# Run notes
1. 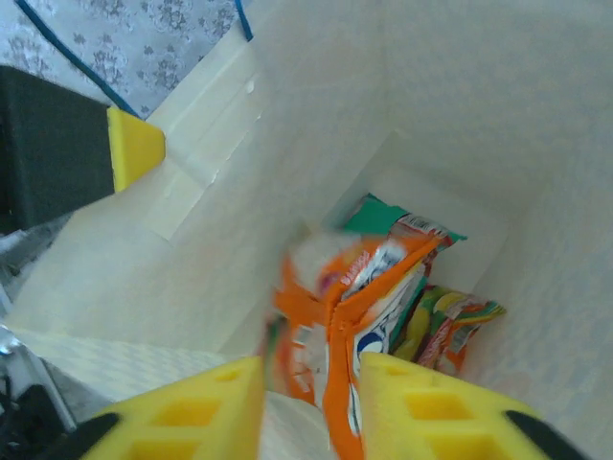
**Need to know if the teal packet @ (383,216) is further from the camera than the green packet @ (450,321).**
yes

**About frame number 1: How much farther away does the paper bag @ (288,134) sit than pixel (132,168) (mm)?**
95 mm

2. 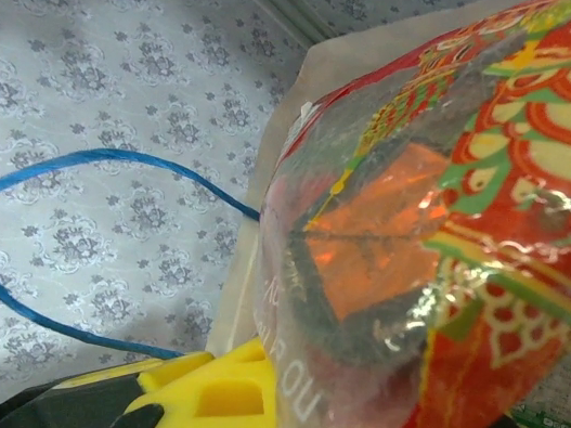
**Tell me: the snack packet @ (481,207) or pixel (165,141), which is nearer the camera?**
the snack packet @ (481,207)

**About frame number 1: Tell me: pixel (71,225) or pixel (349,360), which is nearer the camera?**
pixel (71,225)

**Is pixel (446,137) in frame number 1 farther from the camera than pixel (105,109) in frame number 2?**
no

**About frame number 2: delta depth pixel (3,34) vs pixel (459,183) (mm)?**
352 mm

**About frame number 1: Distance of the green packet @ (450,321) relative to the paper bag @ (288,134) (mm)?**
184 mm

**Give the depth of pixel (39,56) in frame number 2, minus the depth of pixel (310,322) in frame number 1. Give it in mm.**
113 mm

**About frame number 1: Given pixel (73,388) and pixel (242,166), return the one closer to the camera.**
pixel (242,166)

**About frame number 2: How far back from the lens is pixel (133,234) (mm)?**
517 mm

